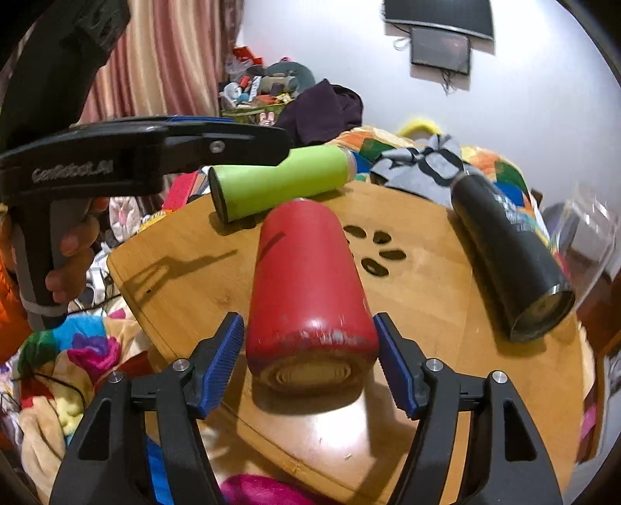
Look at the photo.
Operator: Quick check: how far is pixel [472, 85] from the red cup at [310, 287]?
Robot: My estimate is 70.8 inches.
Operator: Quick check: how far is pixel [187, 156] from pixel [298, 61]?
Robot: My estimate is 84.5 inches.
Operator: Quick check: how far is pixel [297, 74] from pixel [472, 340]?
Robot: My estimate is 80.1 inches.
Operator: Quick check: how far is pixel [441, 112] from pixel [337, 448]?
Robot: My estimate is 72.0 inches.
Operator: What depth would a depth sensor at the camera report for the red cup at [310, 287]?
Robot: The depth is 3.9 inches.
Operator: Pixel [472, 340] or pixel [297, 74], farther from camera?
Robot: Pixel [297, 74] is more distant.
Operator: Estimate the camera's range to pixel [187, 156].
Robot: Somewhere near 2.7 inches.
